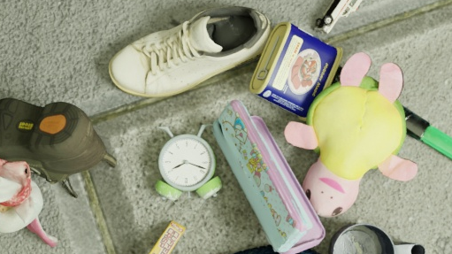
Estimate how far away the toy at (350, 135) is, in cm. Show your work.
Edge pixels: (284, 136), (403, 77)
True size across the line of sight ~ 18.4 cm
Size in the image = sqrt((403 - 284)**2 + (136 - 77)**2) = 133 px
Focal length ~ 810 px
Distance = focal length * true size / size in the image = 810 * 18.4 / 133 = 112.1 cm
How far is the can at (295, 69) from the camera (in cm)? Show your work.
Edge pixels: (313, 35), (278, 106)
True size across the line of sight ~ 11.1 cm
Size in the image = sqrt((313 - 278)**2 + (106 - 35)**2) = 79 px
Distance = focal length * true size / size in the image = 810 * 11.1 / 79 = 113.8 cm
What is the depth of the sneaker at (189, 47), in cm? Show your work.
Edge pixels: (114, 85), (269, 19)
True size across the line of sight ~ 23.4 cm
Size in the image = sqrt((269 - 114)**2 + (85 - 19)**2) = 168 px
Distance = focal length * true size / size in the image = 810 * 23.4 / 168 = 112.8 cm
